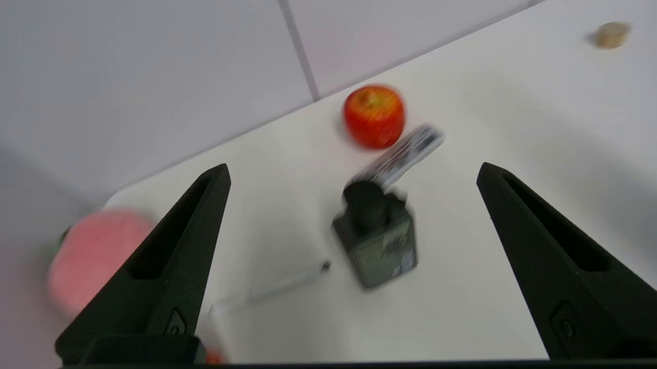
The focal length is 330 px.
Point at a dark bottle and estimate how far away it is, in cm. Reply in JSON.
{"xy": [375, 228], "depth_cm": 26.0}
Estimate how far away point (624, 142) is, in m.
0.369
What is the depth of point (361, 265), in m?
0.281
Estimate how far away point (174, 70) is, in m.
0.428
